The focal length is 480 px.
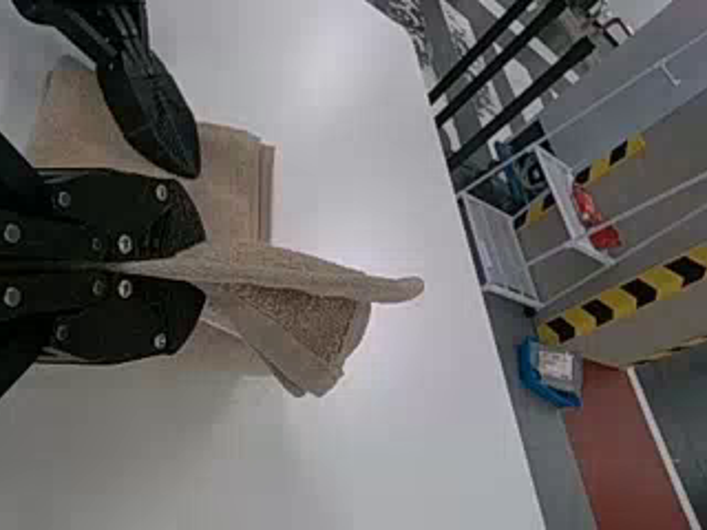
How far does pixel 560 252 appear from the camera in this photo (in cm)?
224.5

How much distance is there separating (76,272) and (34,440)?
0.156 m

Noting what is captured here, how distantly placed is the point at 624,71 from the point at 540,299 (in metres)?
1.161

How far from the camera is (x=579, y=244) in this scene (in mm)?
1819

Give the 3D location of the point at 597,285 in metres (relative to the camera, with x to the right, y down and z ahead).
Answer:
(1.062, 0.091, 2.044)

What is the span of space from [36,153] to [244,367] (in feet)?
0.660

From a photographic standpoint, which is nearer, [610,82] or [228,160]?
[228,160]

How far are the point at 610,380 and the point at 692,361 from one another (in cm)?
153.3

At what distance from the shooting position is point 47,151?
1.093ft

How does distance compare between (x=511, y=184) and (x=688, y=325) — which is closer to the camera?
(x=688, y=325)

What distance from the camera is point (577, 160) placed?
2.321 metres

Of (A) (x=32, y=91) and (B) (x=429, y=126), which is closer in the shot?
(A) (x=32, y=91)

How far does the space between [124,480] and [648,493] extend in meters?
2.648

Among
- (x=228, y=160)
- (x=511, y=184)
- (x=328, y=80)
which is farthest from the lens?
(x=511, y=184)

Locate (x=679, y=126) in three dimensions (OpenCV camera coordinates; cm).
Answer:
(136.6, -58.0, 194.7)

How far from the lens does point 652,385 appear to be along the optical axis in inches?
112.23

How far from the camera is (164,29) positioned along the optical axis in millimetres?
473

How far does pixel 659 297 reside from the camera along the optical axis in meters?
1.870

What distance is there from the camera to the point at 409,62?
784 mm

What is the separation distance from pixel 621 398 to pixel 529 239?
1004 mm

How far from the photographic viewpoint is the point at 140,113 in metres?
0.350

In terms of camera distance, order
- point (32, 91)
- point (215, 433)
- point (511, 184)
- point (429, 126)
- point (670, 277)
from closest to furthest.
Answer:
point (215, 433)
point (32, 91)
point (429, 126)
point (670, 277)
point (511, 184)

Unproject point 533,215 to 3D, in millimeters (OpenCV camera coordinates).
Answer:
(931, -257, 2445)
